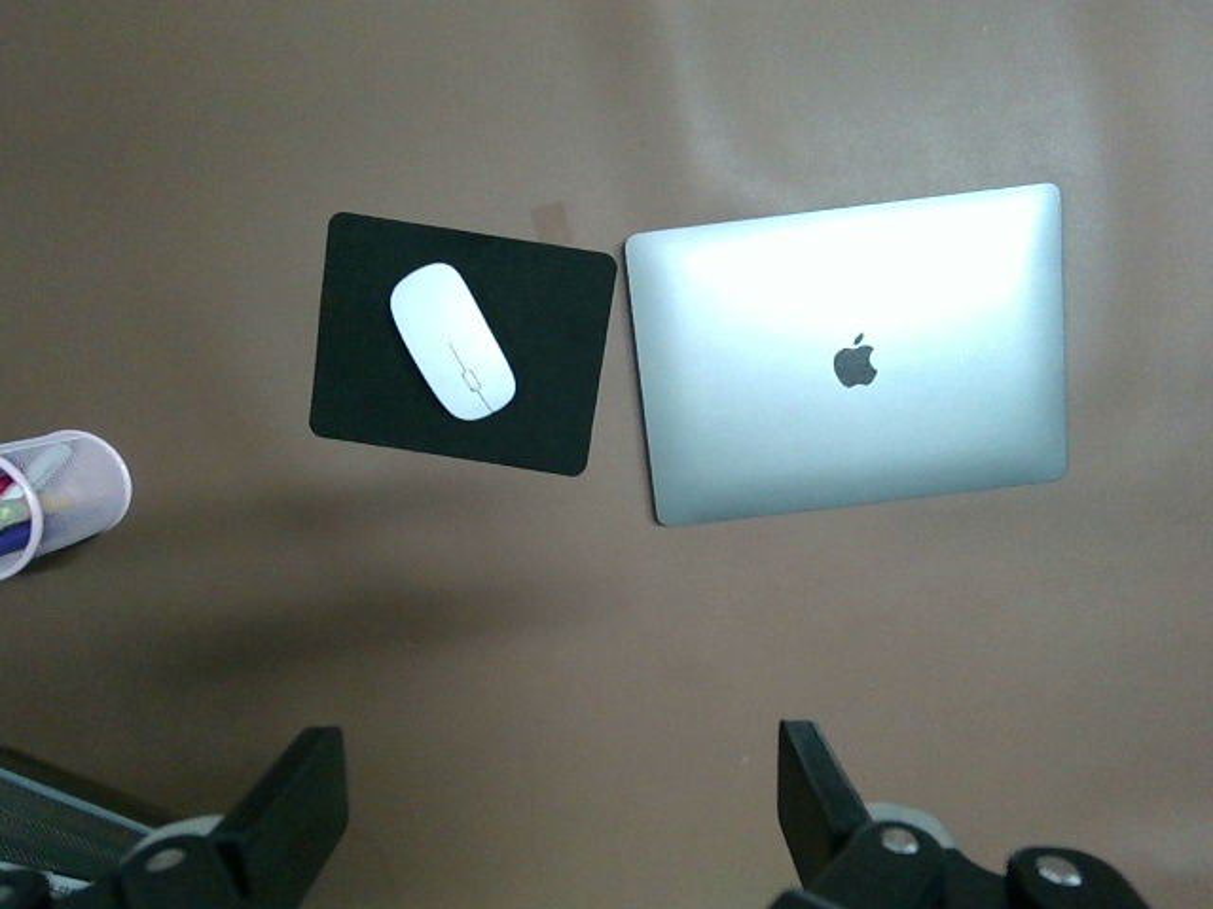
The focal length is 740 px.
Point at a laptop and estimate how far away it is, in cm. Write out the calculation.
Location: (861, 355)
Opposite edges: (641, 381), (1063, 330)
Size in the image = sqrt((1063 - 641)^2 + (381 - 330)^2) = 425 px
Real size: about 30.2 cm
Distance from the camera = focal length * real size / size in the image = 740 * 30.2 / 425 = 52.6 cm
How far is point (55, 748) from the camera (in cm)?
58.8
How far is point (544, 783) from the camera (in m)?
0.588
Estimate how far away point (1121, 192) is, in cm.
50.6
